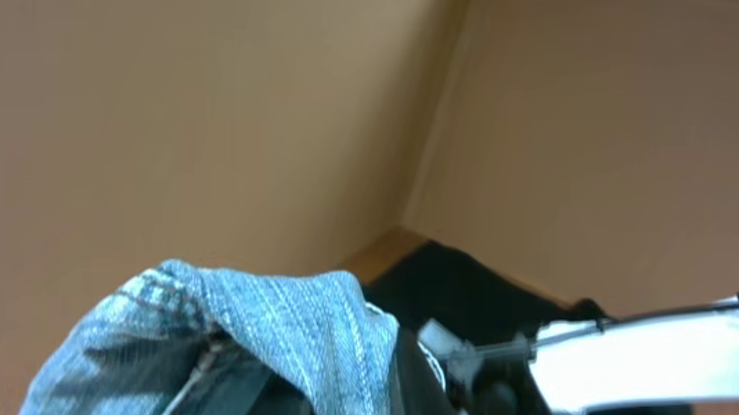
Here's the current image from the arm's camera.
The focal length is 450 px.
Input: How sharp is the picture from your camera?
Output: Rather soft and blurry, especially the background.
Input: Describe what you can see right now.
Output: A crumpled piece of blue denim fills the lower left, close to the camera. Beside it are dark and black items and a bright white area at the lower right. Plain tan-brown surfaces meet at a corner behind them.
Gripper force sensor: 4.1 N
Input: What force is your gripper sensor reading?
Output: 4.1 N
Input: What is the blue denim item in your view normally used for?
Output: It looks like a piece of denim clothing, which is normally worn on the body.
Input: Let me know the depth of the brown wall seen at (191, 80). Give it in inches. Number only.
Output: 18.4
